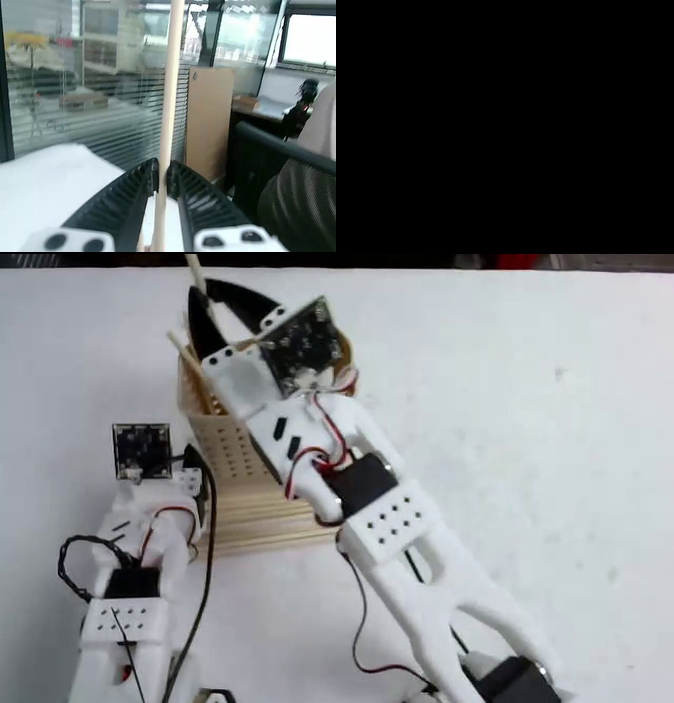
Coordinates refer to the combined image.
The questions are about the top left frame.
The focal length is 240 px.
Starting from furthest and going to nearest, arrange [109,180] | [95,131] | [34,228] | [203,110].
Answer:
[203,110]
[95,131]
[109,180]
[34,228]

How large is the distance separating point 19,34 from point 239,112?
1.330 meters

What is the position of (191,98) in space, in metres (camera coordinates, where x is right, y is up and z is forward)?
(0.090, 0.131, 1.114)

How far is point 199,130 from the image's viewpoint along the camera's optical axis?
1256 mm

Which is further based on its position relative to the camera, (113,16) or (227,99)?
(227,99)

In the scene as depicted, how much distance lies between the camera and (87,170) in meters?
0.579

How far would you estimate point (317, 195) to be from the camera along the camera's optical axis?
0.503 m

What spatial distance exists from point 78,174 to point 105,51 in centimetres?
40.8

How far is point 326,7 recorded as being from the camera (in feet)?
5.469

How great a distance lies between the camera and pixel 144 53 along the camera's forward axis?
2.927 feet

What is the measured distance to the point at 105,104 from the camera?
0.819 metres

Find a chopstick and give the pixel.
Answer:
(172, 78)

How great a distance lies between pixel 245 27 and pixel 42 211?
142.9cm

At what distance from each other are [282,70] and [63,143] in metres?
1.729

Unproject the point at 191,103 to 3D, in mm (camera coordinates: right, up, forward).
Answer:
(88, 107, 1125)

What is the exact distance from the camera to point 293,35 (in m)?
1.834

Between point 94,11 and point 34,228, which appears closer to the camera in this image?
point 34,228

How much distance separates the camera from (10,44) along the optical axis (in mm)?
554
